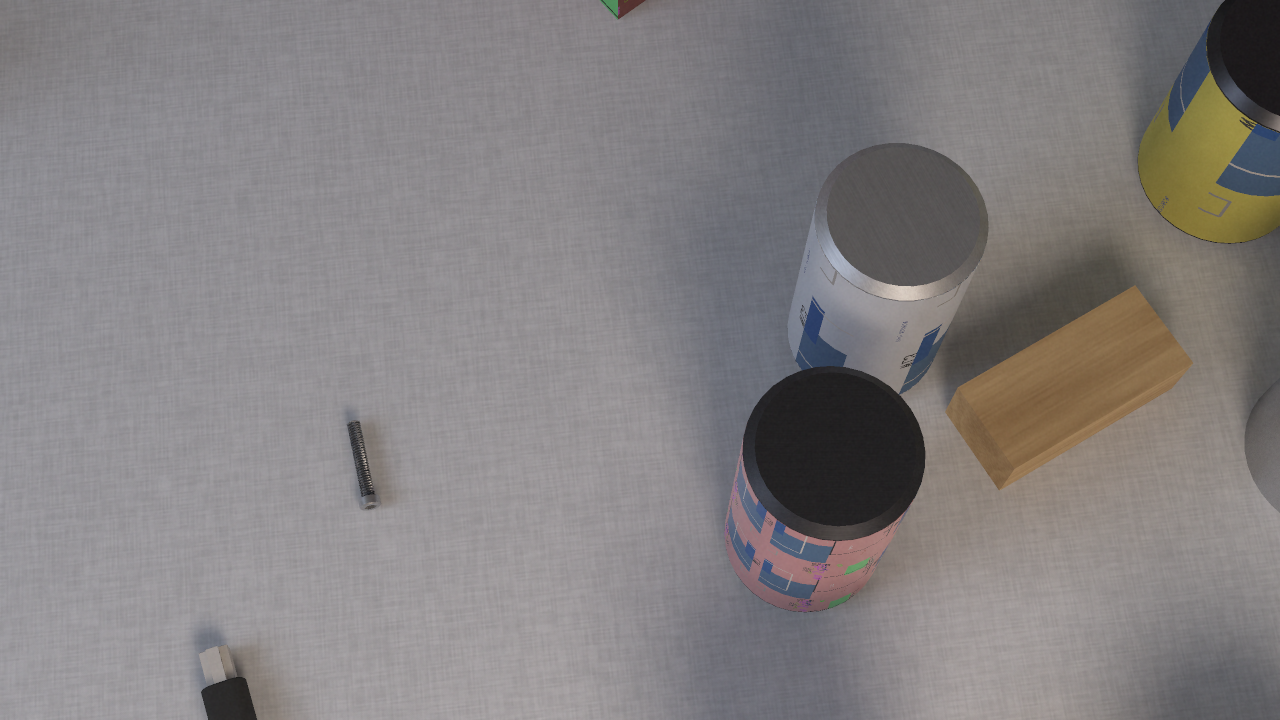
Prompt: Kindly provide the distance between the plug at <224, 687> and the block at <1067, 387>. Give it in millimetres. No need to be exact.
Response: Around 367 mm.

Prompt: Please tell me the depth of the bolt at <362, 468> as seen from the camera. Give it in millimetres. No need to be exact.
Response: Around 754 mm.

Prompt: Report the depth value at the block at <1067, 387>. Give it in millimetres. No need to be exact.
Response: Around 746 mm.

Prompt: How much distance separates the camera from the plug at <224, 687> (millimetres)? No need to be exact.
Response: Around 714 mm.

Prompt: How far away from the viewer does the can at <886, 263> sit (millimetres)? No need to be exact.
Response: Around 666 mm.

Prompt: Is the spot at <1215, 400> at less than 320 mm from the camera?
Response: Nope.

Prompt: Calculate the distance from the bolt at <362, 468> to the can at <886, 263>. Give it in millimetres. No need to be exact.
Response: Around 242 mm.

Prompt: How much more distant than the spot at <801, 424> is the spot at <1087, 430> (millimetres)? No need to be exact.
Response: Around 109 mm.

